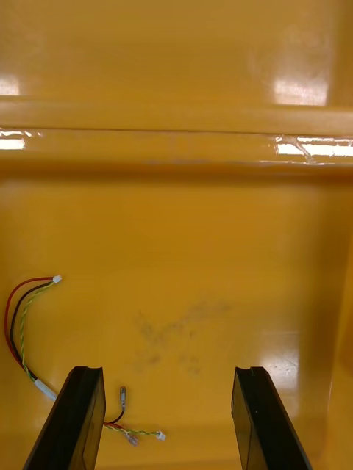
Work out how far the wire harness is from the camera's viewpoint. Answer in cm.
25.4 cm

